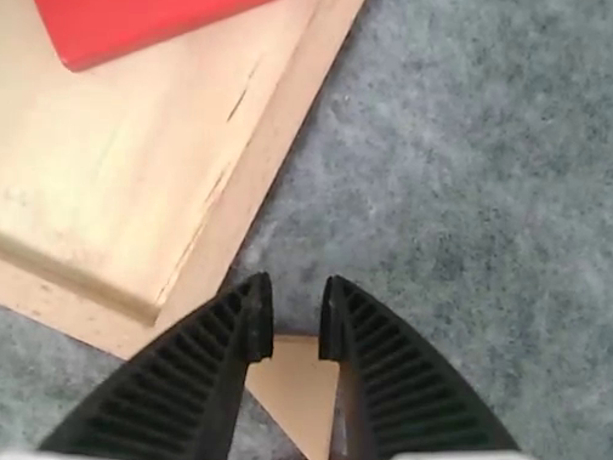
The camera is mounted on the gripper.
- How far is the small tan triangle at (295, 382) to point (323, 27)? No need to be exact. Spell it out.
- ninety-one millimetres
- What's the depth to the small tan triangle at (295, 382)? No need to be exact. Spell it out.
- one hundred forty-three millimetres
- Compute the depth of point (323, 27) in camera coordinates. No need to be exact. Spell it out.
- one hundred thirty-six millimetres
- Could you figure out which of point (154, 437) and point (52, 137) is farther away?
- point (52, 137)
